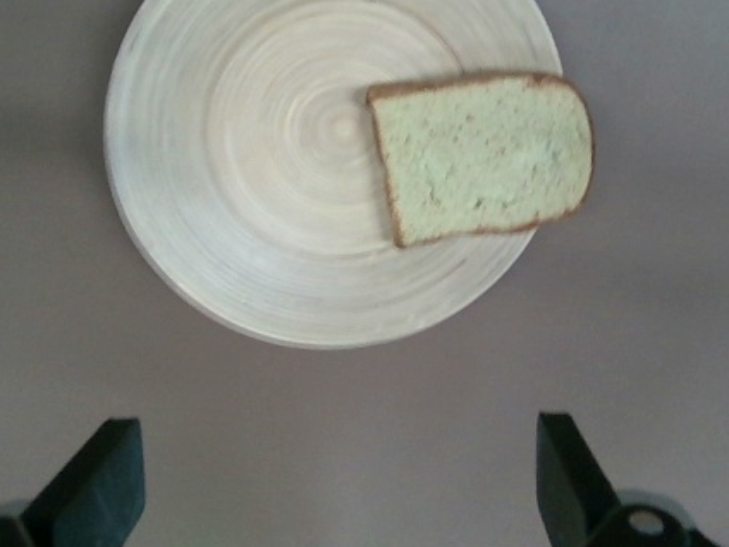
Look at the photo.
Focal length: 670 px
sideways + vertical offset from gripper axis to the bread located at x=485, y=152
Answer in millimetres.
You'd move 77 mm right and 53 mm up.

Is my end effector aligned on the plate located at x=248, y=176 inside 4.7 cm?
no

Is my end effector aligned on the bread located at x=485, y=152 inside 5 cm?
no

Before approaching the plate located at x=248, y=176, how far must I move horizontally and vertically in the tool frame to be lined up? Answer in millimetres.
You'd move 85 mm left and 36 mm up.

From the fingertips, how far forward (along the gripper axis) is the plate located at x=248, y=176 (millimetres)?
Still 302 mm.

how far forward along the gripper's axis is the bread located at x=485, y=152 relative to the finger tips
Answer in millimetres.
About 290 mm, forward only.

